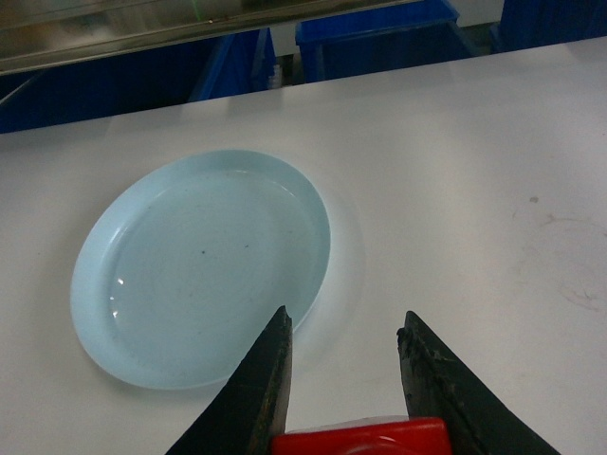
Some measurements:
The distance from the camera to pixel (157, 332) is 0.25 meters.
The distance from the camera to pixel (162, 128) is 0.38 meters.
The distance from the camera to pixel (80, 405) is 0.23 meters.
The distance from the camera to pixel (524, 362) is 0.21 meters.
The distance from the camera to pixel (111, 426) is 0.22 meters.
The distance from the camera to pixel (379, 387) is 0.21 meters.
